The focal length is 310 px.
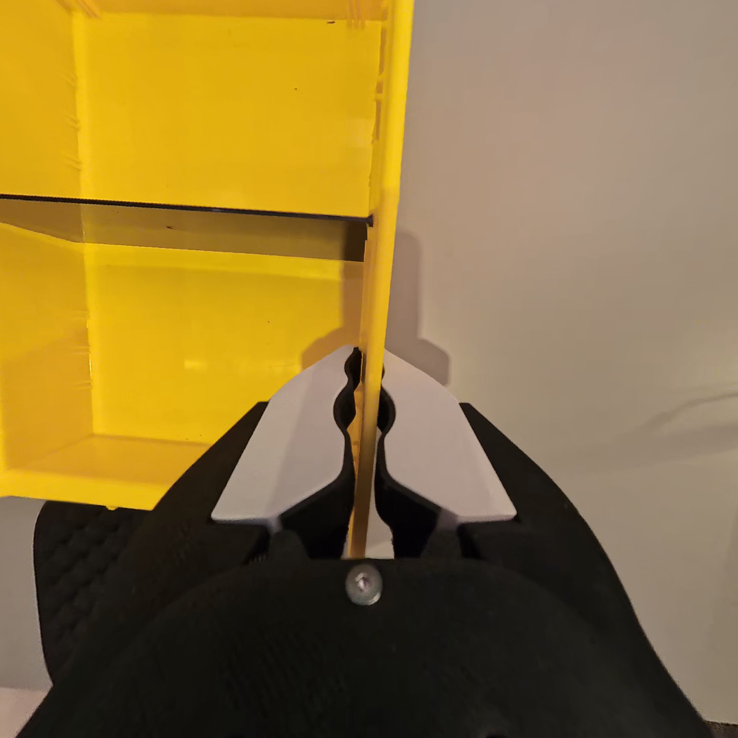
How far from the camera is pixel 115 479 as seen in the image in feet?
0.56

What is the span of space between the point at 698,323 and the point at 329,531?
0.25m

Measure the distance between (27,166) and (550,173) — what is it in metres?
0.29

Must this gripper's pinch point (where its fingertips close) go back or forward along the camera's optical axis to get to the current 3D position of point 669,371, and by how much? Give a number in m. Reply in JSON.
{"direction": "forward", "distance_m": 0.050}

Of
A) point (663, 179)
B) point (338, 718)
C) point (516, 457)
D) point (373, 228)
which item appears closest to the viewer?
point (338, 718)

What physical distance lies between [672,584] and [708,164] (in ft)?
0.88

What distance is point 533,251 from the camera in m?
0.19

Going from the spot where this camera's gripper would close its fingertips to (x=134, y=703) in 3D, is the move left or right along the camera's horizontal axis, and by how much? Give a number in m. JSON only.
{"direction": "left", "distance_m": 0.028}

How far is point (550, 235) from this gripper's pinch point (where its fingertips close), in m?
0.14

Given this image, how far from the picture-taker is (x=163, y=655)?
0.04m

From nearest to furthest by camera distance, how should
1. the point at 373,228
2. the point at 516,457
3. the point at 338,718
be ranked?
the point at 338,718 < the point at 516,457 < the point at 373,228

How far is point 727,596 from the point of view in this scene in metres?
0.21

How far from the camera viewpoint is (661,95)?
17.6 cm

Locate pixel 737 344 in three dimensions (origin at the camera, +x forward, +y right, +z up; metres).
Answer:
(0.191, 0.227, 0.015)

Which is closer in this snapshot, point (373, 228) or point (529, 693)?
point (529, 693)

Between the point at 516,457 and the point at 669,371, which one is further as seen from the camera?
the point at 669,371

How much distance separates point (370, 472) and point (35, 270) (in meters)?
0.22

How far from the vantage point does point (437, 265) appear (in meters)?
0.19

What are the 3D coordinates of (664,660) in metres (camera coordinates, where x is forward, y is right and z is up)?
(0.220, 0.210, -0.208)

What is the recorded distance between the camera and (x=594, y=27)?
0.568ft

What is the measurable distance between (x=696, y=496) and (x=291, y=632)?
28.1 centimetres

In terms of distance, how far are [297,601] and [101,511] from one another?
0.789 ft

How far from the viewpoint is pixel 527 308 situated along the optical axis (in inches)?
7.67

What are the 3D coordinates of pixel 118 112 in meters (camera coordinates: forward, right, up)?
(0.186, -0.151, 0.154)

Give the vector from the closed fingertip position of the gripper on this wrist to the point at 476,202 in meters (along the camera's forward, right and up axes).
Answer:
(0.043, 0.066, 0.094)

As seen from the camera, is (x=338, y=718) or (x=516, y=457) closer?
(x=338, y=718)

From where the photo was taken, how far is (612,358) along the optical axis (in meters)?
0.20
